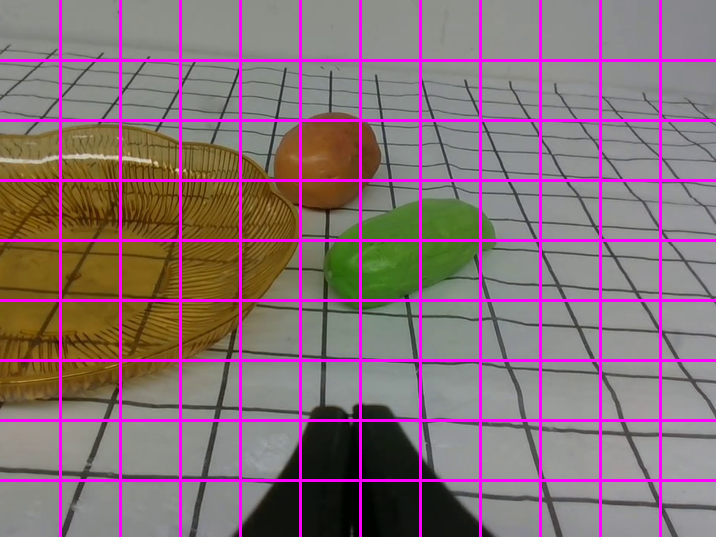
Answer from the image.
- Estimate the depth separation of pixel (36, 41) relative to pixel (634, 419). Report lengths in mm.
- 390 millimetres
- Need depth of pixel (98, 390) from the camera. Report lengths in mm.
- 311 millimetres
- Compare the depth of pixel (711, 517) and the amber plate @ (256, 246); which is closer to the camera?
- Pixel (711, 517)
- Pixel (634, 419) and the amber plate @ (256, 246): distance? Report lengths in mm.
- 225 millimetres
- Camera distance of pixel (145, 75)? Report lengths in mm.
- 664 millimetres
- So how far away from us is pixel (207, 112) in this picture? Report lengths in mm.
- 604 millimetres
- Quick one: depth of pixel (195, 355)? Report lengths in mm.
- 338 millimetres
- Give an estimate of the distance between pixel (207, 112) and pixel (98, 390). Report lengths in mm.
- 353 millimetres
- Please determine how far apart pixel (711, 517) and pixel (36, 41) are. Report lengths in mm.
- 748 millimetres
